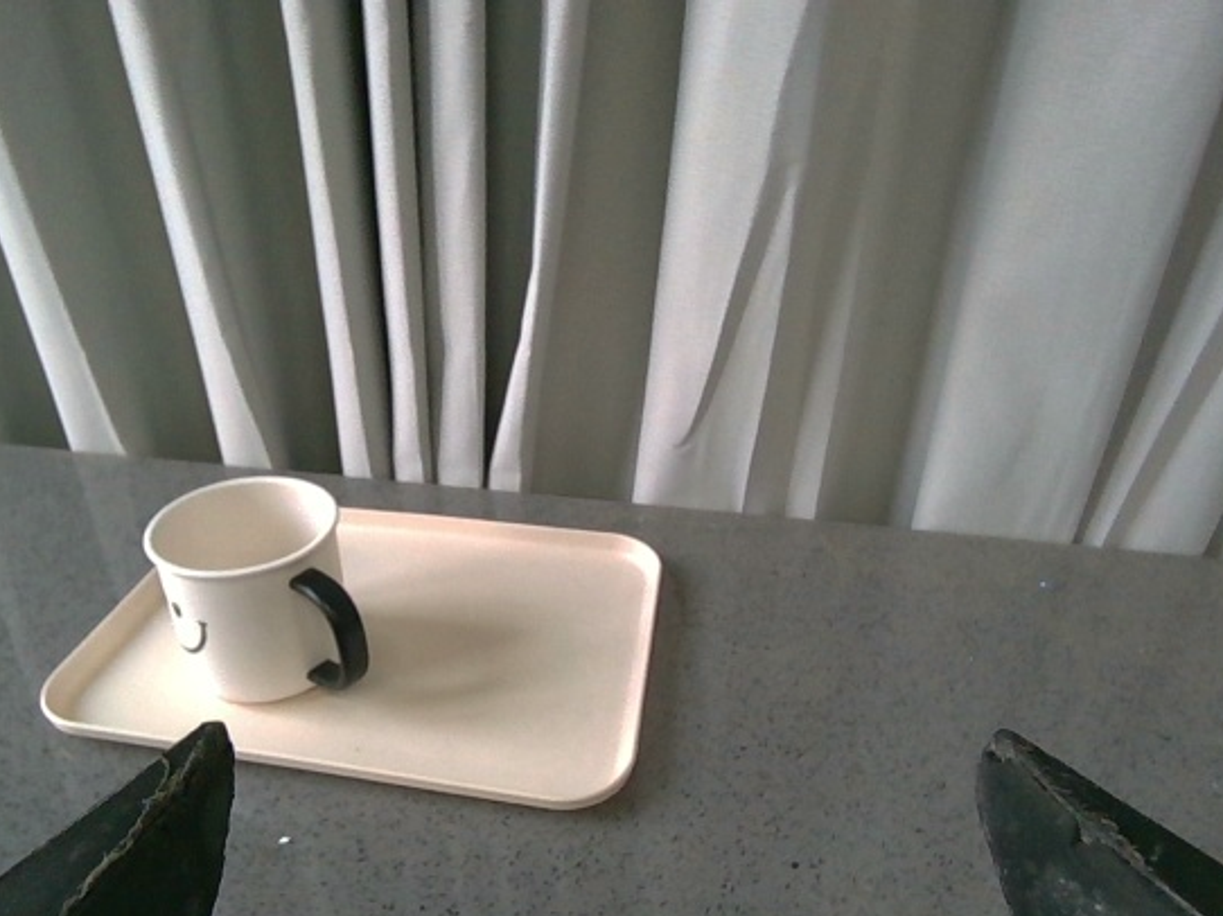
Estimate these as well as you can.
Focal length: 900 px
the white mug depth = 41 centimeters
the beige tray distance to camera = 49 centimeters
